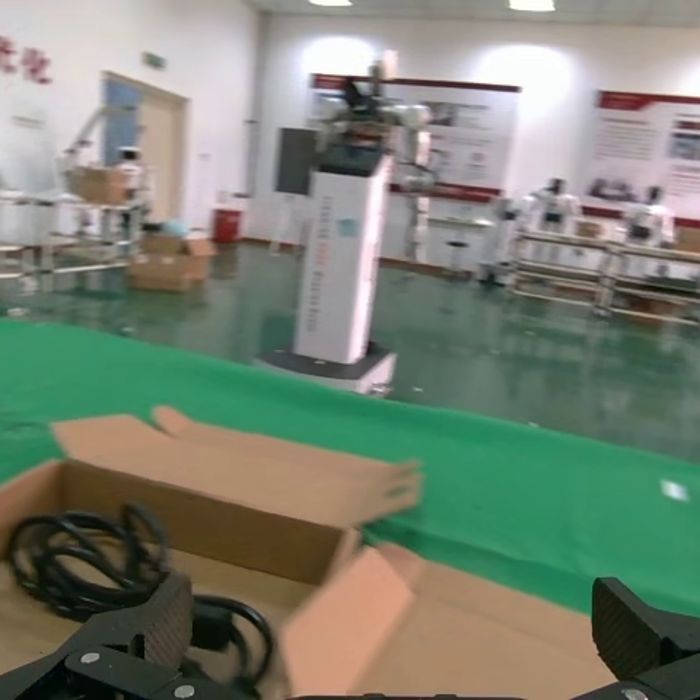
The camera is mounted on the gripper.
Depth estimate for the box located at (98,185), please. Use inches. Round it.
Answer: 194 inches, roughly.
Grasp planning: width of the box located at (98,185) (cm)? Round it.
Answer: 31 centimetres, roughly.
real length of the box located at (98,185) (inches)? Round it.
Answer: Roughly 18 inches at its longest.
